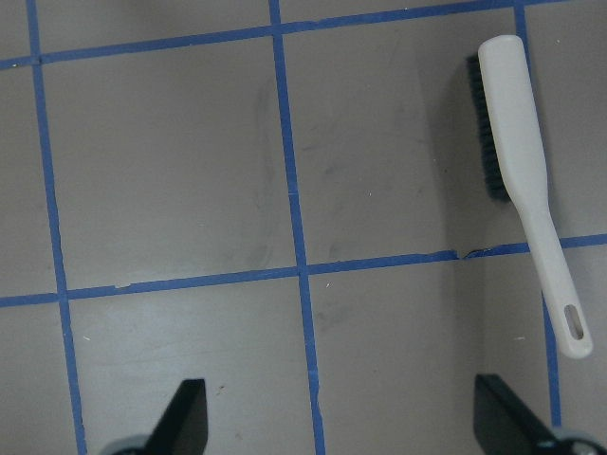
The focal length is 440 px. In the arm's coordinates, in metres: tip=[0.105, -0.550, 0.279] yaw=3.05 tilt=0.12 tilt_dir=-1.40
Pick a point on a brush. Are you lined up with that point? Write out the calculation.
Brush: at (500, 82)
Where the gripper would land: (328, 292)
Error right in the image ≈ 0.151 m
Error up in the image ≈ 0.187 m
Image right, in the arm's axes = (cos(yaw), sin(yaw)) = (cos(3.05), sin(3.05)) = (-0.996, 0.091)
Image up, in the arm's axes = (-sin(yaw), cos(yaw)) = (-0.091, -0.996)
Move = error right · image right + error up · image up = 0.151 · (-0.996, 0.091) + 0.187 · (-0.091, -0.996) = (-0.167, -0.173) m
New position = tip + move = (0.105, -0.550) + (-0.167, -0.173) = (-0.062, -0.723) m
Distance to move = √((-0.167)² + (-0.173)²) = 0.240 m
Lined up (within 0.02 m)? 0.240 ≥ 0.02, so no
